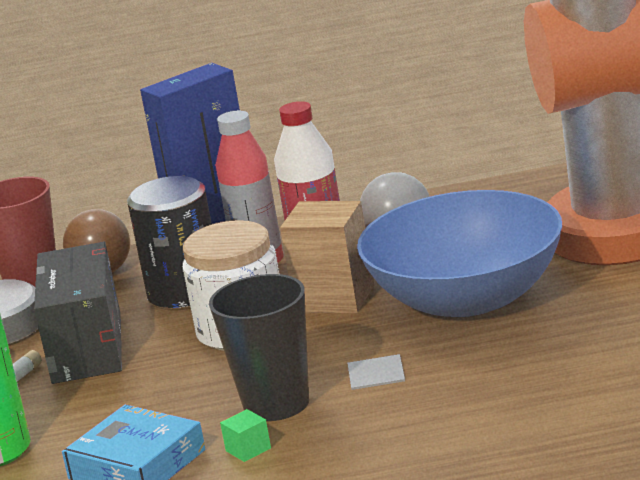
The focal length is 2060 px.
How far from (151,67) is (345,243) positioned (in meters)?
3.479

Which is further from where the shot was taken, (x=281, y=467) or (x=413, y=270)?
(x=413, y=270)

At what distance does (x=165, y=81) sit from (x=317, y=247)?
0.251m

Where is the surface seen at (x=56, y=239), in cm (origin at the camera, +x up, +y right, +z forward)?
(0.1, -55.8, 435.1)

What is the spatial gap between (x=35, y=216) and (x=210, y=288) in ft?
0.835

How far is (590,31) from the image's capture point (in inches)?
71.68

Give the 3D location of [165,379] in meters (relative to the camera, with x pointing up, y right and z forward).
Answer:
(-0.124, -0.137, 1.822)

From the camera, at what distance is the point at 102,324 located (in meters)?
1.827

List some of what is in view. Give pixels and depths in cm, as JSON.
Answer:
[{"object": "cup", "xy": [24, 226], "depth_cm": 198.9}, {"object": "cube", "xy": [245, 435], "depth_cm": 166.3}]

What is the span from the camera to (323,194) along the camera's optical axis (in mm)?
1942

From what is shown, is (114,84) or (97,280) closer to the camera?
(97,280)

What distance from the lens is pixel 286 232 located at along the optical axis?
6.127 ft

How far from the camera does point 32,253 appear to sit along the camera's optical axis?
2.006 metres

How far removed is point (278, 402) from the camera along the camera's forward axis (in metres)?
1.714

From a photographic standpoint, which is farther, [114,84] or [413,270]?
[114,84]

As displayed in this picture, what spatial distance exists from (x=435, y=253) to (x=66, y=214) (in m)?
2.623

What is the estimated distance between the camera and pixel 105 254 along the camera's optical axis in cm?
190.1

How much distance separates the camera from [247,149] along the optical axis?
6.427ft
